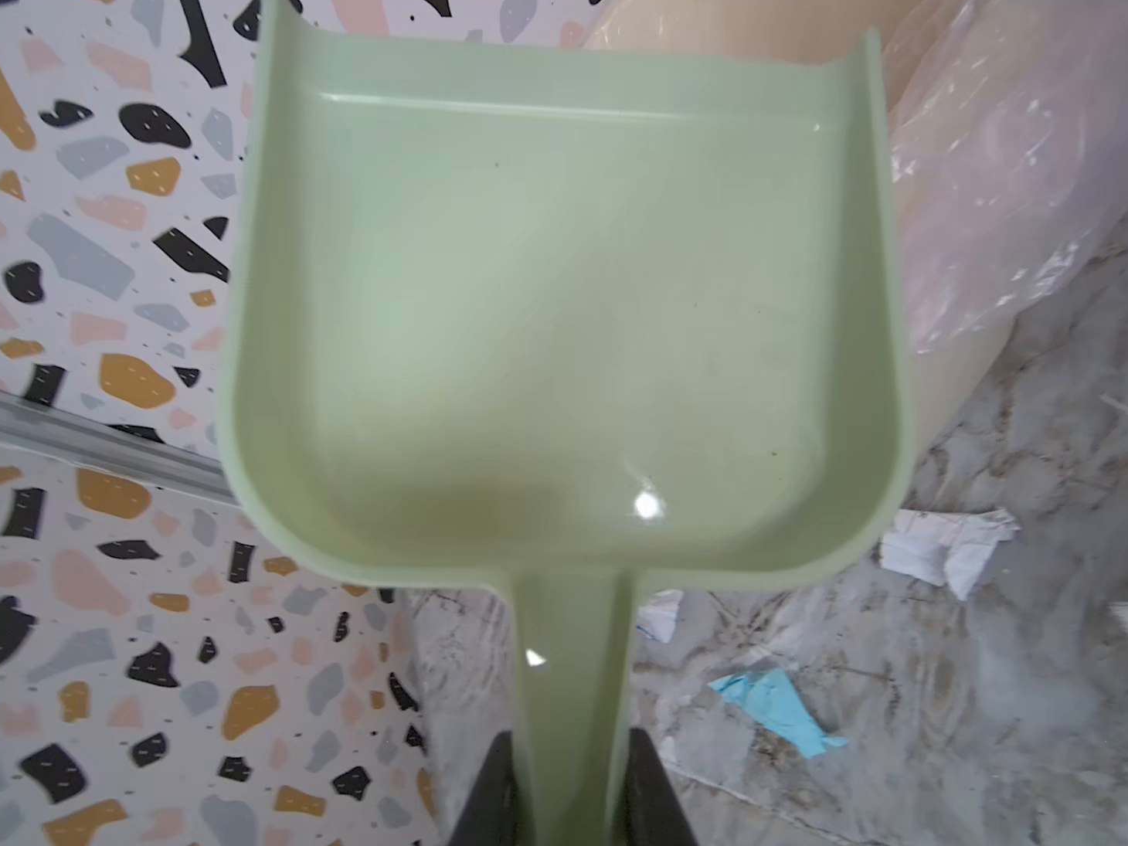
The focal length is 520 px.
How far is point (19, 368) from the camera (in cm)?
48.0
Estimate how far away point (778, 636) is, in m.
0.386
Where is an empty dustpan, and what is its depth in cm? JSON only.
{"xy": [556, 303], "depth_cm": 11.2}
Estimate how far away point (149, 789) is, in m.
0.431
